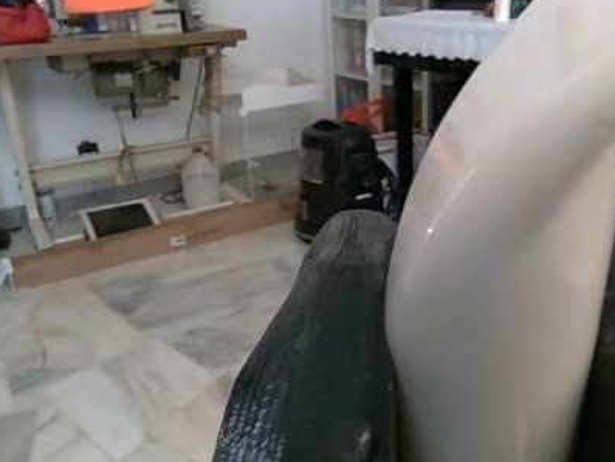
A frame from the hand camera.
**Question:** Let me check the distance from point (462, 422) to point (423, 337). Give it in meters. Tell me briefly.
**Answer:** 0.010 meters

**Question:** Point (417, 348) is it farther from camera than point (154, 434)? True or false?
**Answer:** False

**Question:** Depth reading at point (423, 337) in meters? Answer in a sentence.
**Answer:** I'd say 0.060 meters.

**Question:** distance from camera to point (372, 292) in meters? Tell me briefly.
**Answer:** Close to 0.067 meters.

**Question:** How far into the scene is point (412, 461), counting from the camera in meters? Tell me briefly.
**Answer:** 0.068 meters, roughly.

**Question:** What is the true 3D distance from point (154, 434) to point (372, 292) in meters? Tell me briefly.
**Answer:** About 1.359 meters, straight-line.

